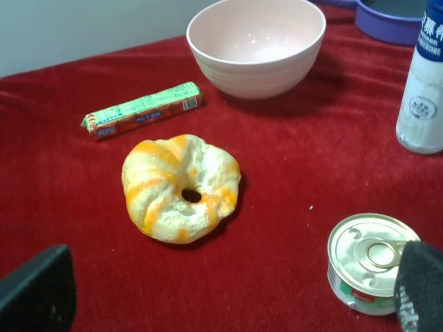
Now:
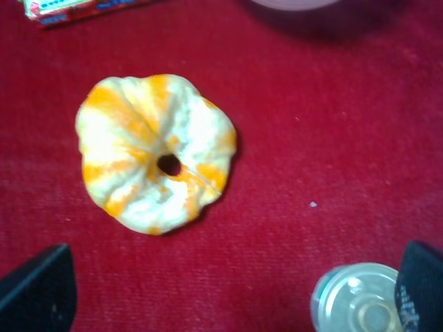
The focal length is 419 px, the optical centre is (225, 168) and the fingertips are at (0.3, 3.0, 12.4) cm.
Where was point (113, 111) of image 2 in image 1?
[148, 149]
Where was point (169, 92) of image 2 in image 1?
[187, 138]
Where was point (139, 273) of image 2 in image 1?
[173, 280]
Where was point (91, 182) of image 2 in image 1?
[132, 201]
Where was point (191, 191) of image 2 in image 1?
[210, 205]
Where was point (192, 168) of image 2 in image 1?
[209, 192]
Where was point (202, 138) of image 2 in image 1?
[213, 167]
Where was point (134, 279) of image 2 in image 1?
[169, 286]
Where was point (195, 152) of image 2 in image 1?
[210, 177]
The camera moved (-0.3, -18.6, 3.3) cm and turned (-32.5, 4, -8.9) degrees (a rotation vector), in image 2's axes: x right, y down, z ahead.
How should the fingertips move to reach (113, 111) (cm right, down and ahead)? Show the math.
Match in image 1: (148, 149)
Lens distortion: small
With the camera's turn undone = (148, 149) rotated by (32.5, -4, 8.9) degrees = (122, -148)
Shift in y = -148 - 111 = -259 px
Pixels from centre = -148 - 168 = -316 px
Depth = (focal length · move down - pixels from centre · move ahead) / shift = (419 · (-18.6) - (-316) · 3.3) / (-259) = (-7793.4 - (-1042.8)) / (-259) = -6750.6 / (-259) = 26.1 cm
Right of the camera = (x - centre x) · depth / focal length = (113 - 225) · 26.1 / 419 = -7.0 cm
Down from the camera = (y - centre y) · depth / focal length = (111 - 168) · 26.1 / 419 = -3.6 cm
From the fingertips = (right, down, depth) - fingertips = (-7.0, -3.6, 26.1) - (0.3, 3.0, 12.4) = (-7.3, -6.6, 13.7) cm
If I closed now, would that point be between the fingertips? no
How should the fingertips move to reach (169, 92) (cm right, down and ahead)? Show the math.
Match in image 1: (187, 138)
Lens distortion: small
With the camera's turn undone = (187, 138) rotated by (32.5, -4, 8.9) degrees = (172, -155)
Shift in y = -155 - 92 = -247 px
Pixels from centre = -155 - 168 = -323 px
Depth = (focal length · move down - pixels from centre · move ahead) / shift = (419 · (-18.6) - (-323) · 3.3) / (-247) = (-7793.4 - (-1065.9)) / (-247) = -6727.5 / (-247) = 27.2 cm
Right of the camera = (x - centre x) · depth / focal length = (169 - 225) · 27.2 / 419 = -3.6 cm
Down from the camera = (y - centre y) · depth / focal length = (92 - 168) · 27.2 / 419 = -4.9 cm
From the fingertips = (right, down, depth) - fingertips = (-3.6, -4.9, 27.2) - (0.3, 3.0, 12.4) = (-3.9, -7.9, 14.8) cm
If I closed now, would that point be between the fingertips? no
